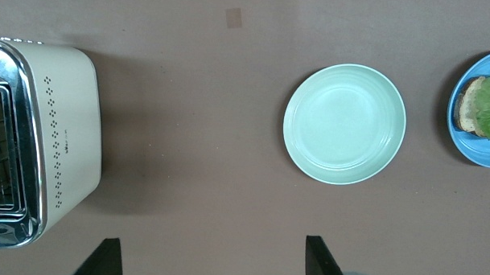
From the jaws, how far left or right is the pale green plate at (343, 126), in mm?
191 mm to the right
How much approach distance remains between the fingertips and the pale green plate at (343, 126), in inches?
14.1 in
